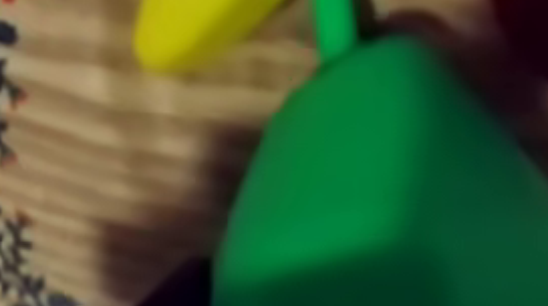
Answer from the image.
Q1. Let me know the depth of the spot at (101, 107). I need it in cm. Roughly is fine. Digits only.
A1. 16

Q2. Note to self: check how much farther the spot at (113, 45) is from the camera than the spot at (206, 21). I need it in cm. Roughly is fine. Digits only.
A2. 3

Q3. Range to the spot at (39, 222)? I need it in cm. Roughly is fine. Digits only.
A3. 17

